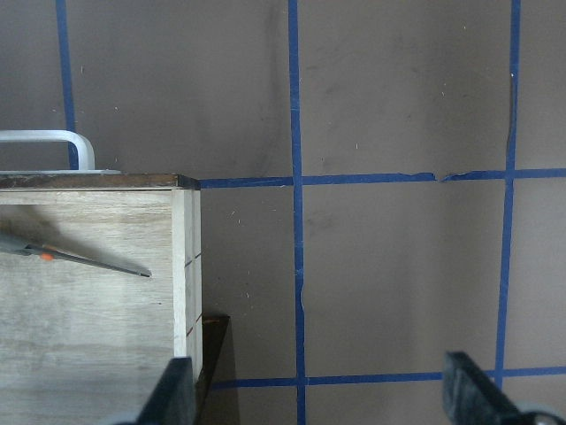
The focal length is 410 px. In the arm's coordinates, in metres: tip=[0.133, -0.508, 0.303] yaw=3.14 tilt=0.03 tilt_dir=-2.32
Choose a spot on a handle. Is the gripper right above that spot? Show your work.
Handle: at (40, 136)
Spot straight below the gripper: (292, 244)
Error right in the picture ~ -0.198 m
Error up in the picture ~ 0.110 m
Picture right, in the arm's axes = (cos(yaw), sin(yaw)) = (cos(3.14), sin(3.14)) = (-1.000, 0.002)
Picture up, in the arm's axes = (-sin(yaw), cos(yaw)) = (-0.002, -1.000)
Move = error right * picture right + error up * picture up = -0.198 * (-1.000, 0.002) + 0.110 * (-0.002, -1.000) = (0.198, -0.110) m
Target = tip + move = (0.133, -0.508) + (0.198, -0.110) = (0.331, -0.618) m
Distance to move = sqrt(0.198**2 + (-0.110)**2) = 0.227 m
Lined up (within 0.02 m)? 0.227 >= 0.02, so no
